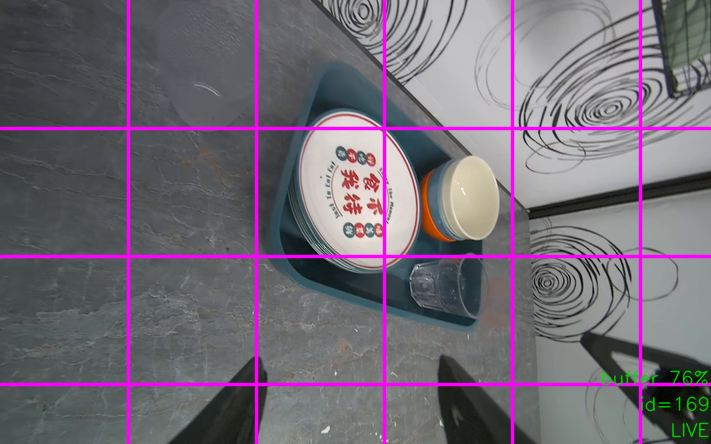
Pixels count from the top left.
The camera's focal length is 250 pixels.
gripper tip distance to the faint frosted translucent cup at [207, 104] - 28.3 cm
